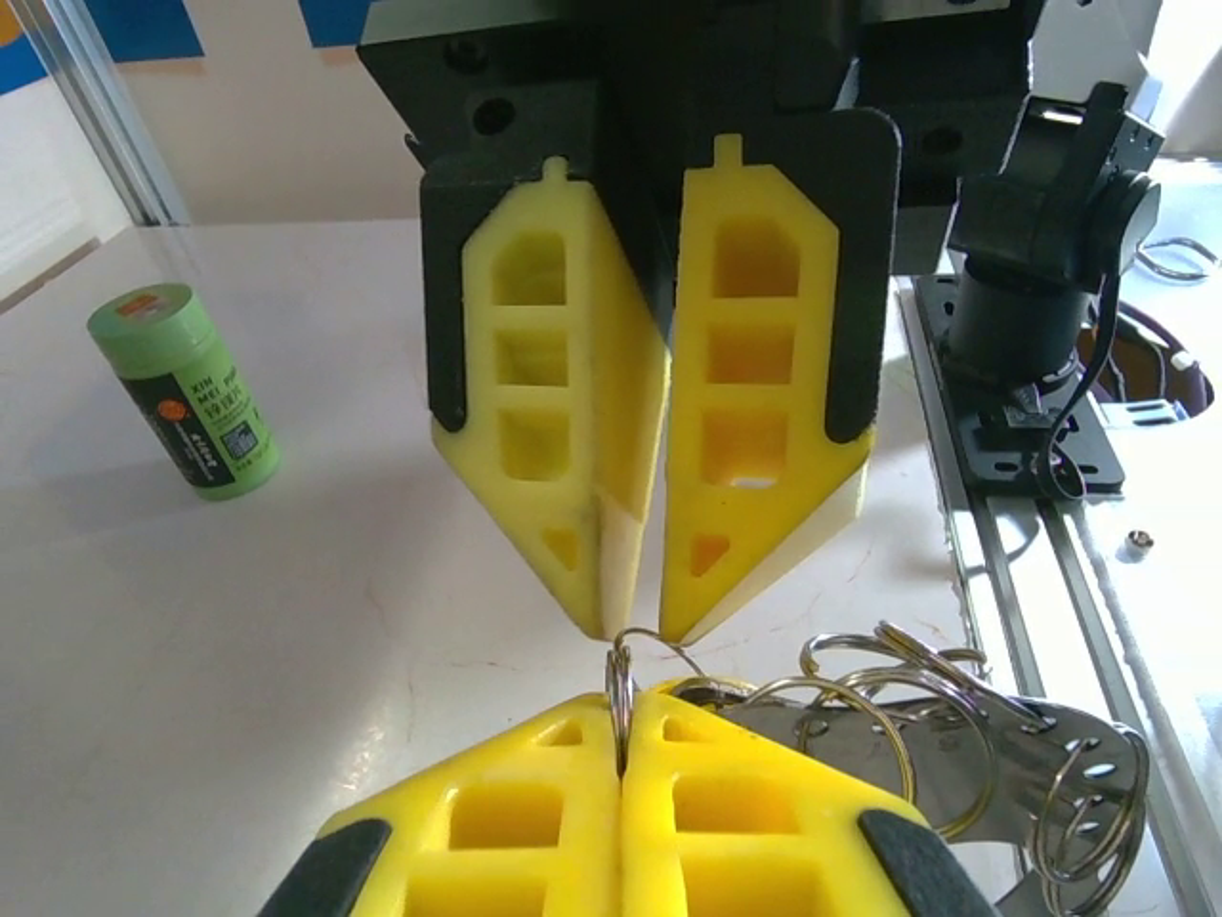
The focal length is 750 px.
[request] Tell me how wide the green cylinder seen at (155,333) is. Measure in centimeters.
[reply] About 4.8 centimeters across.
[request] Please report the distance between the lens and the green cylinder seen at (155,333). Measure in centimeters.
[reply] Around 34.5 centimeters.
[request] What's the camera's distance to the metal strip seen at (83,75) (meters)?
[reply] 0.696 meters, roughly.
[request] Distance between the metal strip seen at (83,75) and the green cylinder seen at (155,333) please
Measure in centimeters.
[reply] ~54.2 centimeters
